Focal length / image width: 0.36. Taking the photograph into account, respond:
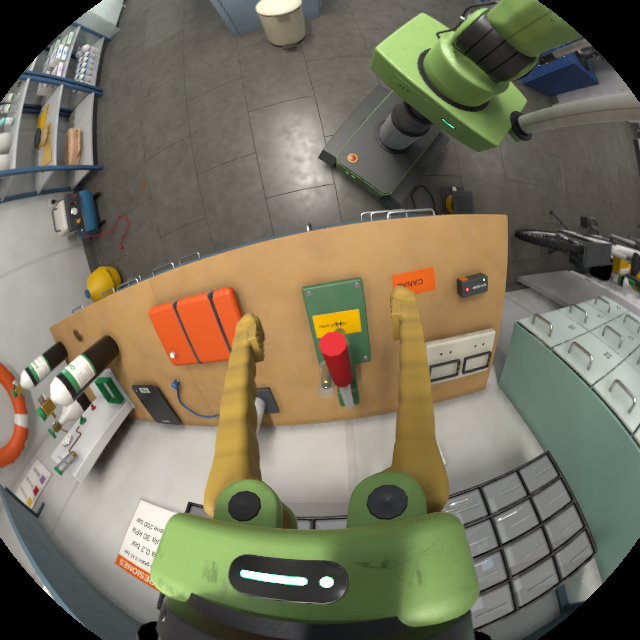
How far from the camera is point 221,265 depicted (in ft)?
1.701

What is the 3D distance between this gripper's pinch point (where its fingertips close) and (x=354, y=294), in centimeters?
36.1

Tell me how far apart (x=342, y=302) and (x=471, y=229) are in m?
0.376

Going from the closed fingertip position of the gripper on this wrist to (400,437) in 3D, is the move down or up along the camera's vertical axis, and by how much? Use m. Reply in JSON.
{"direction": "down", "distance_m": 0.038}

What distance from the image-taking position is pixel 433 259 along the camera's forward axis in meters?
0.499

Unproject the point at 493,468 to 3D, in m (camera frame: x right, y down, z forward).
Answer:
(0.476, 0.408, 0.421)

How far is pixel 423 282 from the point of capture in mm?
521

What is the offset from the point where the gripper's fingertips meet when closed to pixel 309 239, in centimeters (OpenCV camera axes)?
(-2.7, -17.2, 31.8)

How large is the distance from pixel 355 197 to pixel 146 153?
152.1 centimetres

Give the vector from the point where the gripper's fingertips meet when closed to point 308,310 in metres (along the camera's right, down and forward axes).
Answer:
(-0.031, -0.018, 0.370)

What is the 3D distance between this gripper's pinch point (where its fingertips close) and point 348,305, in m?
0.368

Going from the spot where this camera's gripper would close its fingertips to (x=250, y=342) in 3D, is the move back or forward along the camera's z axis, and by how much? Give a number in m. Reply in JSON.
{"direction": "back", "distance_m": 0.034}

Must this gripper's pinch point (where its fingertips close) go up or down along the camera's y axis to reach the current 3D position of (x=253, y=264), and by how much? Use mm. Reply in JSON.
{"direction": "up", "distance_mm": 125}

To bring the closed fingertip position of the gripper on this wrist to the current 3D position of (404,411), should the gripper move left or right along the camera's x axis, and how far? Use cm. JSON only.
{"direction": "right", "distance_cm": 2.3}

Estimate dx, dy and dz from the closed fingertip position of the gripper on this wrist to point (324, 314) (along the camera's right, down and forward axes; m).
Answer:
(0.007, -0.009, 0.370)

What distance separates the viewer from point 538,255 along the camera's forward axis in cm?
125.1

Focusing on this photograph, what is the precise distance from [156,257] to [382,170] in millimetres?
1575

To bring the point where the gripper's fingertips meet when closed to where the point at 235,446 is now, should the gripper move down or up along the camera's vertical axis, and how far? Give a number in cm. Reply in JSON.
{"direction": "down", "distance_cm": 4.6}

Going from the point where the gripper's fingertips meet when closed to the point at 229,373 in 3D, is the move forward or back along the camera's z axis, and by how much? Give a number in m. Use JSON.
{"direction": "back", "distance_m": 0.066}

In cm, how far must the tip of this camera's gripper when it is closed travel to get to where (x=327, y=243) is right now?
36.0
